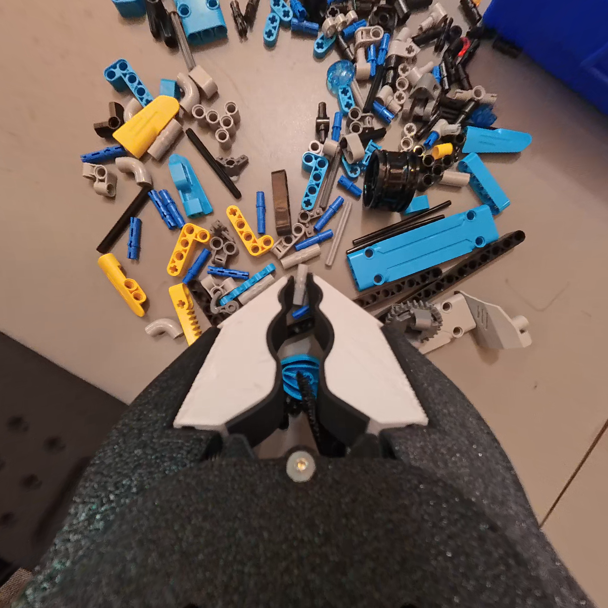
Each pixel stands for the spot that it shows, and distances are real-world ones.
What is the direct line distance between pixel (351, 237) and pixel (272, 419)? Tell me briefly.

Just about 12 centimeters.

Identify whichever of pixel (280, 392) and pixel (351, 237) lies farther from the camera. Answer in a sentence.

Pixel (351, 237) is the farther one.

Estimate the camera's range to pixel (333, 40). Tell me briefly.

15 centimeters or so.

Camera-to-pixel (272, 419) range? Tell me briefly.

Looks like 7 centimeters.

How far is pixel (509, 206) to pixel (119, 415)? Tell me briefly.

Just about 26 centimeters.

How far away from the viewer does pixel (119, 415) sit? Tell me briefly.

15 centimeters from the camera.

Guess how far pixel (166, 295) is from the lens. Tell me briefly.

15 centimeters from the camera.

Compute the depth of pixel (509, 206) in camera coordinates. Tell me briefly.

About 16 centimeters from the camera.

